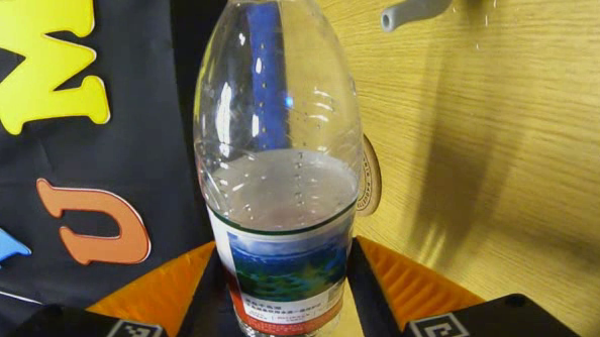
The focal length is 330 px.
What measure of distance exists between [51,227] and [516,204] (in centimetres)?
89.5

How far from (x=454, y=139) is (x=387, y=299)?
134mm

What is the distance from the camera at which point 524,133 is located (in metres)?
0.136

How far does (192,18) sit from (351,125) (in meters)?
0.563

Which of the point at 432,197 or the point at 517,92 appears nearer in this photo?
the point at 517,92

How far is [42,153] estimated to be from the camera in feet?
1.788

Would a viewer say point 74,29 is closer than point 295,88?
No

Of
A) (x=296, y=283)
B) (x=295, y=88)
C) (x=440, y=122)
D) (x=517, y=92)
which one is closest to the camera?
(x=295, y=88)

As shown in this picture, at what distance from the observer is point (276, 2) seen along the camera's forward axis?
7.9cm

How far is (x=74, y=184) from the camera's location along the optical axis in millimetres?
593

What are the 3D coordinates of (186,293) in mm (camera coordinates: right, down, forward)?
(-40, 53, 104)

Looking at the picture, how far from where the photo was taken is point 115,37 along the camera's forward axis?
0.489 meters

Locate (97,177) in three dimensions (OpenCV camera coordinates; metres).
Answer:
(-0.431, 0.040, 0.599)

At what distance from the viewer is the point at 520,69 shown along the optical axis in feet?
0.417

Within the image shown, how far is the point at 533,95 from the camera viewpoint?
4.87 inches

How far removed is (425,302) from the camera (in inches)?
3.85

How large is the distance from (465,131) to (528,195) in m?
0.063
